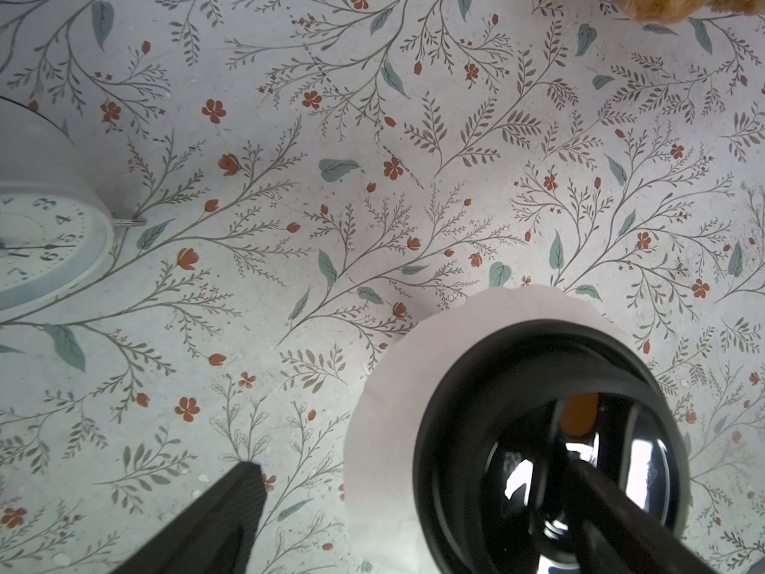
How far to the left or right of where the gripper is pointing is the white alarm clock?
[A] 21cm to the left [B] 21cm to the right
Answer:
[A] 21cm to the left
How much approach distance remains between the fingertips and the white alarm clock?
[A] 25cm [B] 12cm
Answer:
[B] 12cm
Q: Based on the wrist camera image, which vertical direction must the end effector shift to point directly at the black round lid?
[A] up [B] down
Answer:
[A] up
